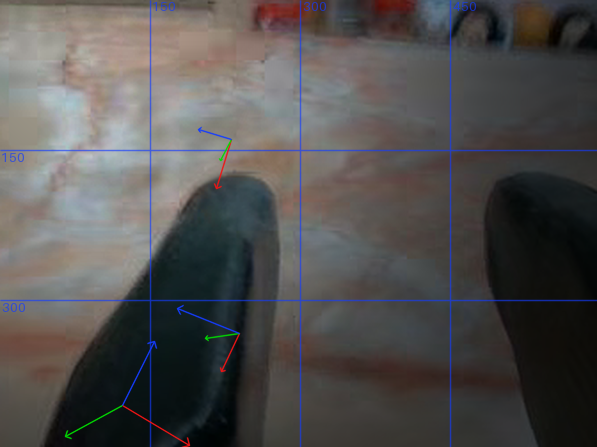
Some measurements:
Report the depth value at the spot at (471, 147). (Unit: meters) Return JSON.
{"estimate_m": 0.589}

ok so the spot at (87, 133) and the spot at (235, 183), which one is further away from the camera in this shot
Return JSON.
{"estimate": "spot at (87, 133)"}

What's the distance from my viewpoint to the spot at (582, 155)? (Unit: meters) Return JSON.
{"estimate_m": 0.578}

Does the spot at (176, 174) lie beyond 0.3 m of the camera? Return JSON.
{"estimate": true}

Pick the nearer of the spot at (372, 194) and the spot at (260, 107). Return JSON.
{"estimate": "spot at (372, 194)"}

